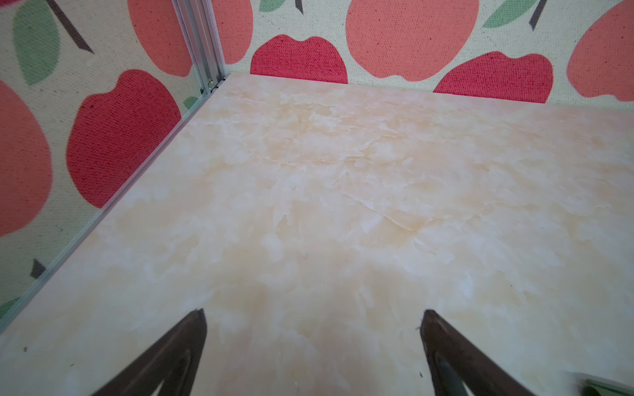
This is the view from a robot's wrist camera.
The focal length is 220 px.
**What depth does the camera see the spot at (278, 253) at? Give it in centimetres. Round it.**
18 centimetres.

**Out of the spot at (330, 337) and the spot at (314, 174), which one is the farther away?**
The spot at (314, 174).

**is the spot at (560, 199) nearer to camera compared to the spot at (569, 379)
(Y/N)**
N.

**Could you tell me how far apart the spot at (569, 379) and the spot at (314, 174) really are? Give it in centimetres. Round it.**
22 centimetres.

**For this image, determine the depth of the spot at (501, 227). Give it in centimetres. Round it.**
20 centimetres.

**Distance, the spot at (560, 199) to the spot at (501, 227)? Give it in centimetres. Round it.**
8 centimetres.

